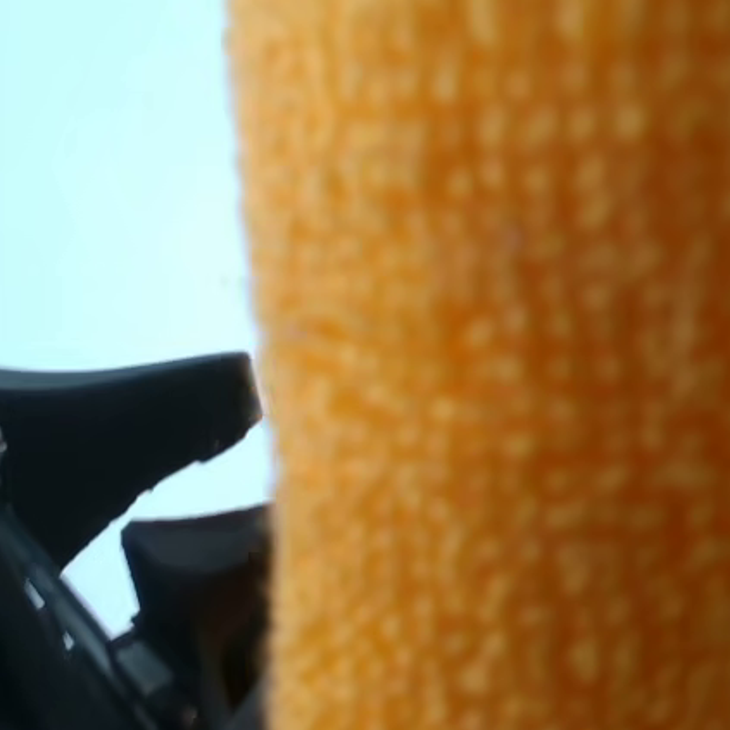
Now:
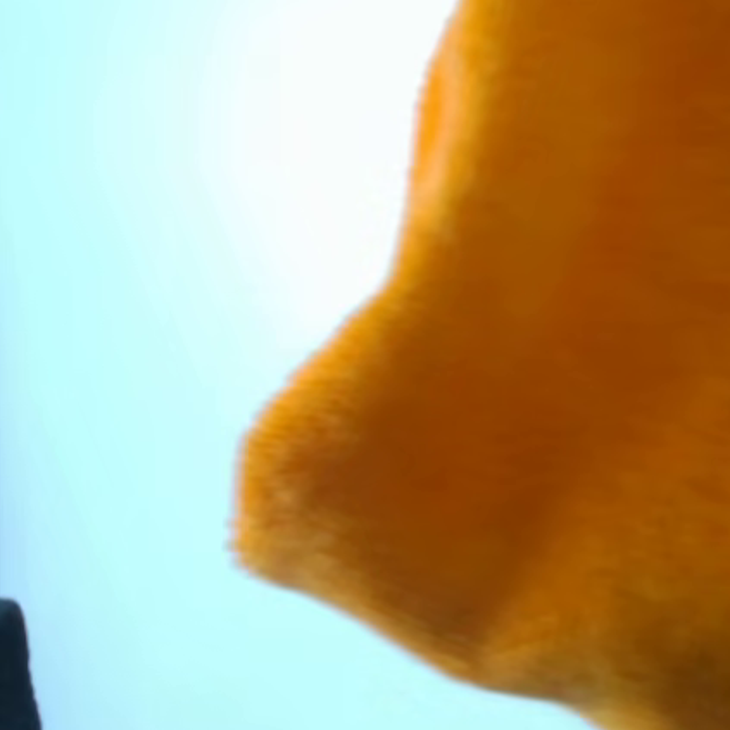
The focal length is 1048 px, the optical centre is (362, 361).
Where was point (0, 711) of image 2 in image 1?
on the gripper
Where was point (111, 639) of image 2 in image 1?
out of view
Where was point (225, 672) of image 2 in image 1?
out of view
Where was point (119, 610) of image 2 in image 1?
out of view
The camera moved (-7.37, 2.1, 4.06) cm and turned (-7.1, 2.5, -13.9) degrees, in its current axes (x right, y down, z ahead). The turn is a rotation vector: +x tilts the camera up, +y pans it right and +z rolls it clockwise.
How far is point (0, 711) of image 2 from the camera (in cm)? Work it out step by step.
Same point in image 1: it moves with the camera, so can't triangulate
Estimated depth ≈ 12.1 cm
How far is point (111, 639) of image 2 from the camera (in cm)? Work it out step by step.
Same point in image 1: out of view, so can't triangulate
Estimated depth ≈ 43.6 cm
